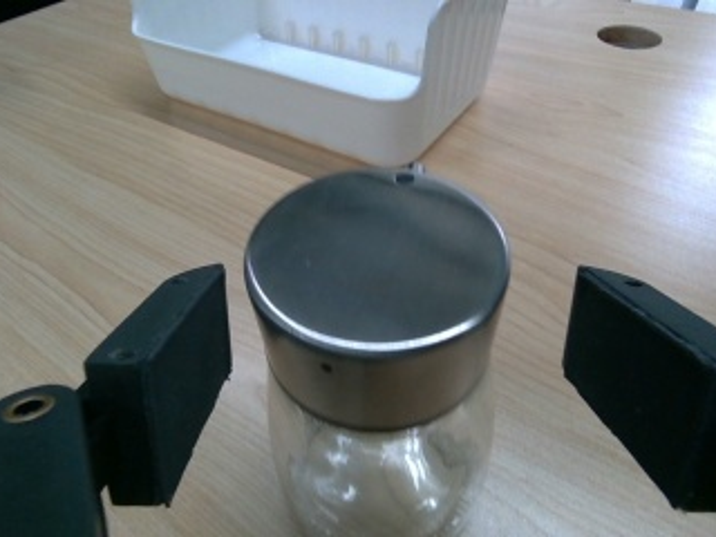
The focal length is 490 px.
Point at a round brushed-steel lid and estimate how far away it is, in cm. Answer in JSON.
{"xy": [377, 262], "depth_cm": 9.2}
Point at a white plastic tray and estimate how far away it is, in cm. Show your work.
Position in the image: (354, 72)
Edges: (159, 82), (484, 82)
Span in pixels = 484 - 159 = 325 px
Physical span ≈ 22.1 cm
Distance = focal length · physical span / span in pixels = 490 · 22.1 / 325 = 33.3 cm
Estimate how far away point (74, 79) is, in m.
0.395
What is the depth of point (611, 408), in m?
0.087
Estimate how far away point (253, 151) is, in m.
0.308
